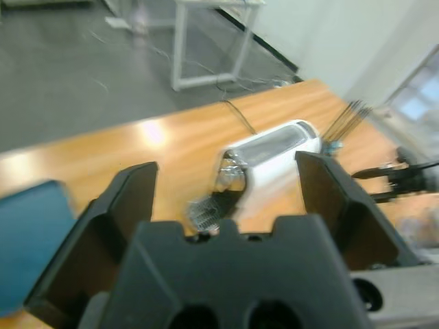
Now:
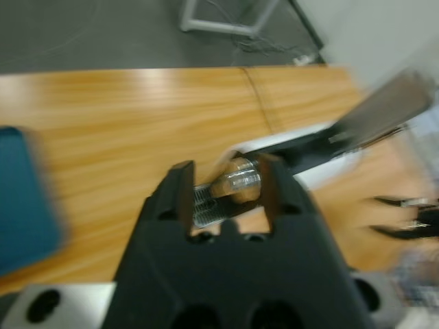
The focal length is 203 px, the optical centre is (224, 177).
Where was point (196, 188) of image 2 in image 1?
[203, 200]
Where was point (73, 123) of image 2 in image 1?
[96, 170]
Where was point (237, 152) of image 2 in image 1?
[224, 154]
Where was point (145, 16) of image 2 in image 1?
[141, 87]
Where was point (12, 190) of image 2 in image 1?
[54, 230]
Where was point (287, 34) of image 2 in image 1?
[264, 69]
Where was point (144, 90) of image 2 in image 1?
[147, 135]
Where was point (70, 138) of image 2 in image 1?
[96, 182]
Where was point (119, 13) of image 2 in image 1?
[120, 89]
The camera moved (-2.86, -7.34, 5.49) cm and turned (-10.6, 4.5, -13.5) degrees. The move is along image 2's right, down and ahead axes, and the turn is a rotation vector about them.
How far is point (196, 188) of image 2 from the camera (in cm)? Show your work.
In image 1: (203, 200)
Lens distortion: small
Corrected for the turn = (203, 200) rotated by (10.6, -4.5, 13.5) degrees = (186, 155)
Disparity in y = 155 − 188 = -33 px
Pixels from centre = 155 − 177 = -22 px
Depth = (focal length × move down − pixels from centre × move ahead) ÷ disparity = (203 × (-7.34) − (-22) × 5.49) ÷ (-33) = (-1490.02 − (-120.78)) ÷ (-33) = -1369.24 ÷ (-33) = 41.5 cm
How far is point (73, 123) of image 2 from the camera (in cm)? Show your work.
In image 1: (96, 170)
Lens distortion: small
Corrected for the turn = (96, 170) rotated by (10.6, -4.5, 13.5) degrees = (77, 96)
Disparity in y = 96 − 123 = -27 px
Pixels from centre = 96 − 177 = -81 px
Depth = (focal length × move down − pixels from centre × move ahead) ÷ disparity = (203 × (-7.34) − (-81) × 5.49) ÷ (-27) = (-1490.02 − (-444.69)) ÷ (-27) = -1045.33 ÷ (-27) = 38.7 cm
